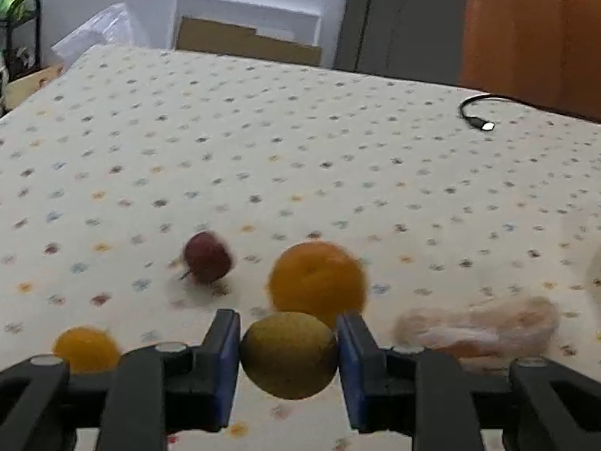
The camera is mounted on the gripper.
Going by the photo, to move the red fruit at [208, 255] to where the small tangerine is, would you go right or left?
Left.
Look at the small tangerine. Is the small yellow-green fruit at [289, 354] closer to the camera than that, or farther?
Closer.
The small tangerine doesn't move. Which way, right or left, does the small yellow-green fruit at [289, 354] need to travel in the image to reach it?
Left.
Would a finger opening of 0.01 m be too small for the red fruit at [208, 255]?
Yes.
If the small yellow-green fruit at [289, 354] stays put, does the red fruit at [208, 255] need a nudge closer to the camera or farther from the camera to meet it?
Closer.
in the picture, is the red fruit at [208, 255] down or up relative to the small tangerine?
Up.
